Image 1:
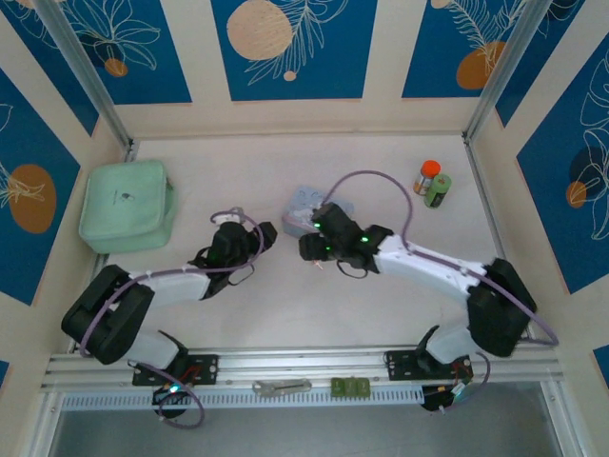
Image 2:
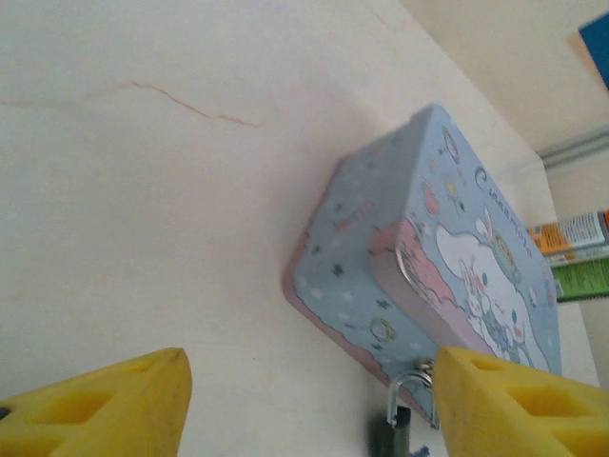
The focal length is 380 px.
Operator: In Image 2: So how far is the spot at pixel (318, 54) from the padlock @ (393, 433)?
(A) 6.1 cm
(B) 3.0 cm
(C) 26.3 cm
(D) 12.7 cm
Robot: (C) 26.3 cm
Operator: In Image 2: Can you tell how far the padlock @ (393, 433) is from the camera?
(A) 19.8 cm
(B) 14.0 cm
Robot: (A) 19.8 cm
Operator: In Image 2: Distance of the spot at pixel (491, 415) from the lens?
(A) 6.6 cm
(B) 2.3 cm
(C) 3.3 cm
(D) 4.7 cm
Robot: (A) 6.6 cm
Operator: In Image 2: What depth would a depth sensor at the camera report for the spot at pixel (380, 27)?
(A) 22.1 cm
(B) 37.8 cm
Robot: (B) 37.8 cm
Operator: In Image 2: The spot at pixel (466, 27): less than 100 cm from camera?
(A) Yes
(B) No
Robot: (A) Yes
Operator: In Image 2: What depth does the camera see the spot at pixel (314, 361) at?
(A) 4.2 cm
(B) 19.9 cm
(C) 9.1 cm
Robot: (B) 19.9 cm
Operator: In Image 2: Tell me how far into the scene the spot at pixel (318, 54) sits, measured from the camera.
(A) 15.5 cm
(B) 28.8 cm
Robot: (B) 28.8 cm
